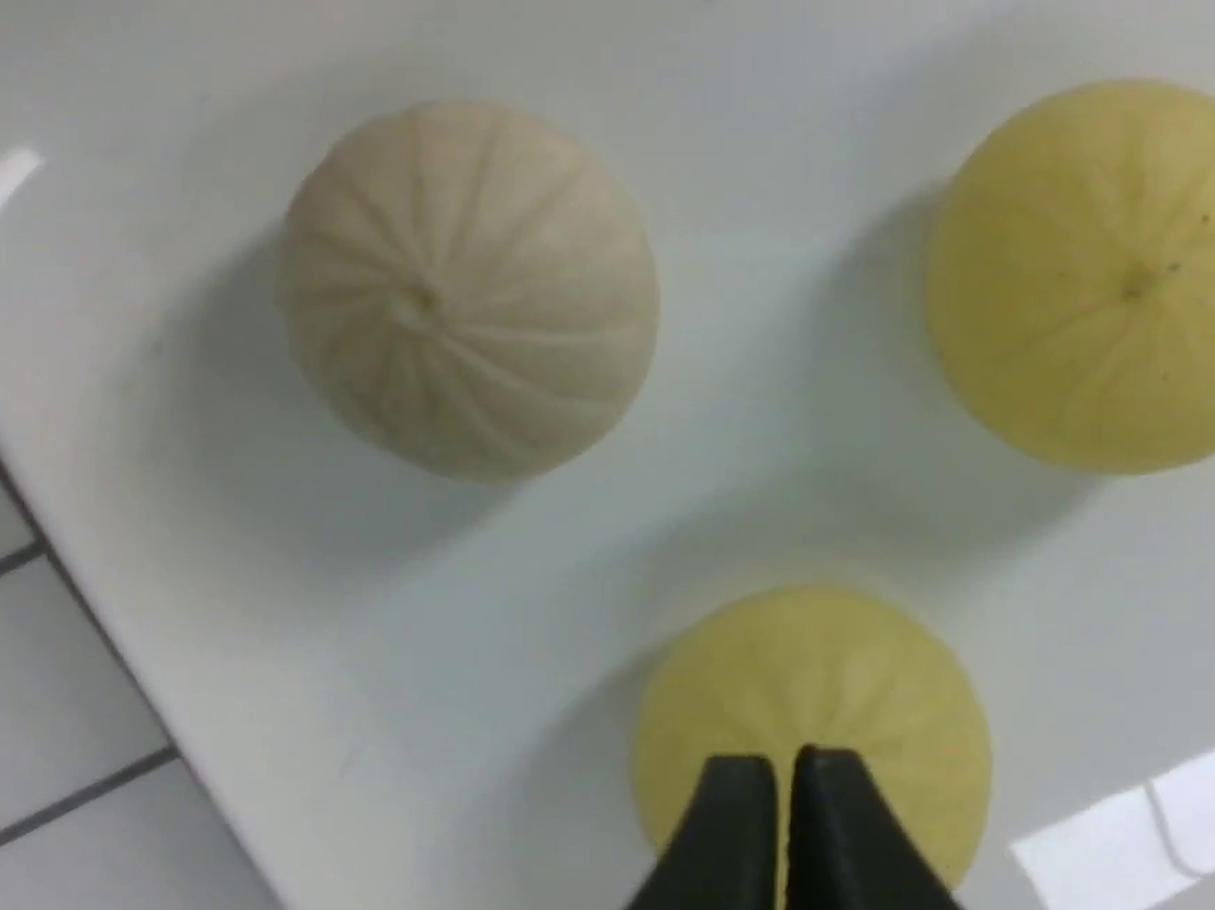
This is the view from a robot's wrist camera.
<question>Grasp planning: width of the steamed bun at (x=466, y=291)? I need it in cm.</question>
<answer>4.9 cm.</answer>
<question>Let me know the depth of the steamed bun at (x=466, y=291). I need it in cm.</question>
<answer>15.1 cm.</answer>
